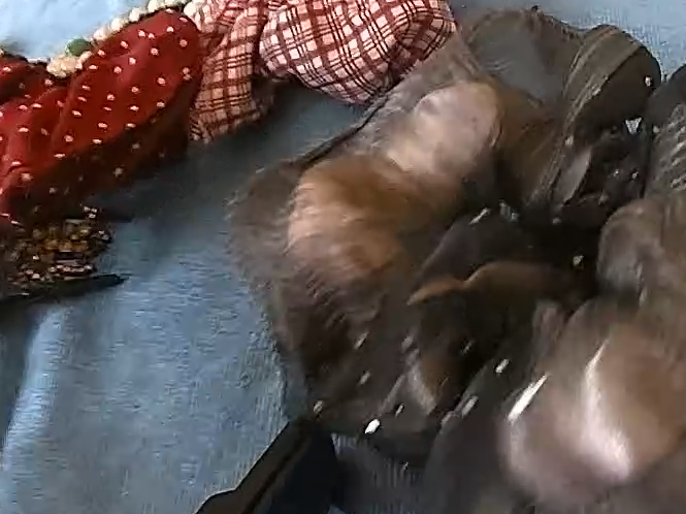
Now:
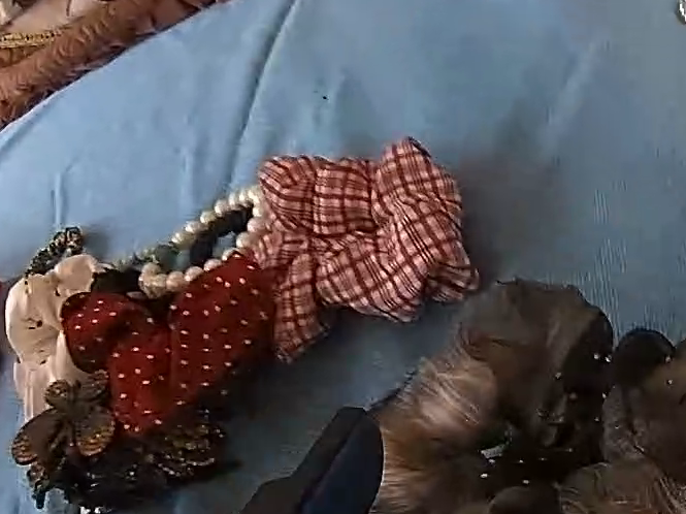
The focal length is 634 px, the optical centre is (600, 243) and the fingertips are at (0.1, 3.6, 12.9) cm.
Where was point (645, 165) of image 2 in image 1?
out of view
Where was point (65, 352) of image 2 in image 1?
out of view
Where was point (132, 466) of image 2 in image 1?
out of view
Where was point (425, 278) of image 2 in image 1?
[402, 32]
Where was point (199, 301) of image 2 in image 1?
[112, 58]
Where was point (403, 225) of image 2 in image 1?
out of view
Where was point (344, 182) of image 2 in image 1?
out of view
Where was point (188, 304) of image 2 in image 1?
[97, 60]
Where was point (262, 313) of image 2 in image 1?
[186, 72]
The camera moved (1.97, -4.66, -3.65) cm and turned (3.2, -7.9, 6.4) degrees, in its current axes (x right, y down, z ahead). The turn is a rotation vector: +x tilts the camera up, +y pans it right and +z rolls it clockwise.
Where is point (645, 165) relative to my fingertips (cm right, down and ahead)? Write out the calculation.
Same point in image 1: out of view, so can't triangulate
Estimated depth ~ 22.4 cm
Right of the camera = (x - centre x) * depth / focal length = (645 - 600) * 22.4 / 634 = 1.6 cm
Down from the camera = (y - centre y) * depth / focal length = (165 - 243) * 22.4 / 634 = -2.8 cm
From the fingertips = (right, down, depth) - fingertips = (1.6, -2.8, 22.4) - (0.1, 3.6, 12.9) = (1.5, -6.4, 9.5) cm
Between the fingers? no
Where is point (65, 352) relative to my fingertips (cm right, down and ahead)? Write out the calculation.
Same point in image 1: out of view, so can't triangulate
Estimated depth ~ 17.1 cm
Right of the camera ~ -20.0 cm
Down from the camera ~ 4.1 cm
From the fingertips = (right, down, depth) - fingertips = (-20.0, 4.1, 17.1) - (0.1, 3.6, 12.9) = (-20.1, 0.5, 4.2) cm
Between the fingers? no
